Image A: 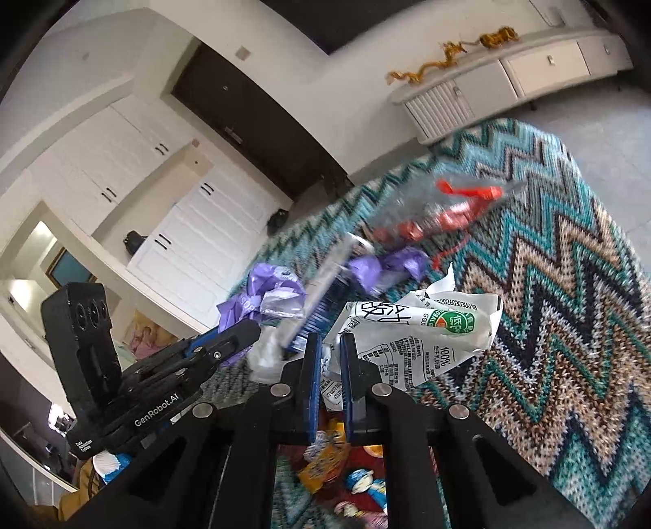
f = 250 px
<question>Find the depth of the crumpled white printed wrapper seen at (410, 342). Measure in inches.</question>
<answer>4.9</answer>
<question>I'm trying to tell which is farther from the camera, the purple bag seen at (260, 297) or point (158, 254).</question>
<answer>point (158, 254)</answer>
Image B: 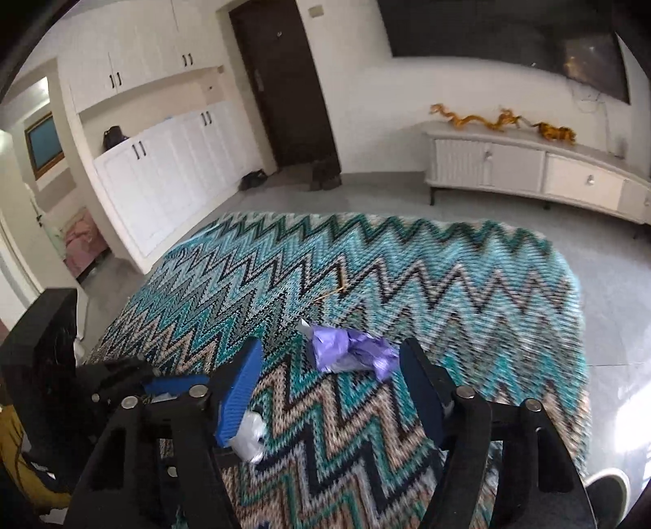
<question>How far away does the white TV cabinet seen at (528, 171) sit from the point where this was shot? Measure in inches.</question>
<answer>34.0</answer>
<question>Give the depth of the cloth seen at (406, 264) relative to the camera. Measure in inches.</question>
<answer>9.9</answer>
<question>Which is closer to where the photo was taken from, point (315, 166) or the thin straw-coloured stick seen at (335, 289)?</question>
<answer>thin straw-coloured stick seen at (335, 289)</answer>
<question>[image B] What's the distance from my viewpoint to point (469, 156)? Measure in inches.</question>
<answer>38.3</answer>
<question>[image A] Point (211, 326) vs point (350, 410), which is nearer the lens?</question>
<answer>point (350, 410)</answer>
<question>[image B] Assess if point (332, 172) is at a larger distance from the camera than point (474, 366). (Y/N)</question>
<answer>Y</answer>
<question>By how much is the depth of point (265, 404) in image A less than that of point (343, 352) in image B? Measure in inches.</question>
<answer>3.6</answer>
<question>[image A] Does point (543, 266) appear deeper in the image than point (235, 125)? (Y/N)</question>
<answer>N</answer>
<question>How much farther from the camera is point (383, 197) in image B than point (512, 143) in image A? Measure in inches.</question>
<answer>48.1</answer>
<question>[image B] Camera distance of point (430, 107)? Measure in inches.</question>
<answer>39.4</answer>
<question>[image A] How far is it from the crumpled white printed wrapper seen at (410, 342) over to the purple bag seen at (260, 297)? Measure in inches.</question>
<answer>4.4</answer>
